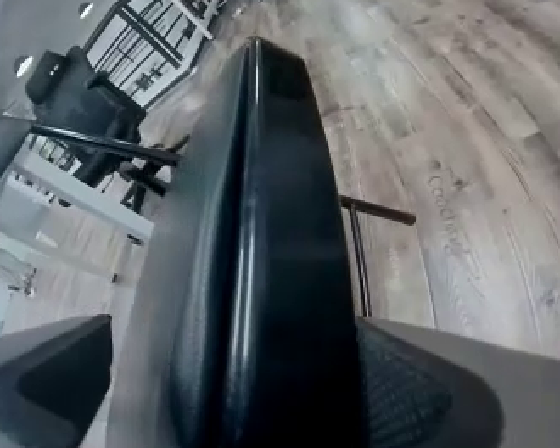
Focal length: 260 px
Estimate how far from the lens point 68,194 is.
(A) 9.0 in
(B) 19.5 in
B
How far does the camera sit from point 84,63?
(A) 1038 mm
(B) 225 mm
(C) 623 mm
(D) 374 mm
A
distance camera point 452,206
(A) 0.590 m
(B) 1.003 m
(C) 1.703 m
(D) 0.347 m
A
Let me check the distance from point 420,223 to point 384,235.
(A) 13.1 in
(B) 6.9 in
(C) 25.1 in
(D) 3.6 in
D
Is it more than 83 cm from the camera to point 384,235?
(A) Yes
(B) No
B
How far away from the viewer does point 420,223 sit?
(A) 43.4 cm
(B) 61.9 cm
B
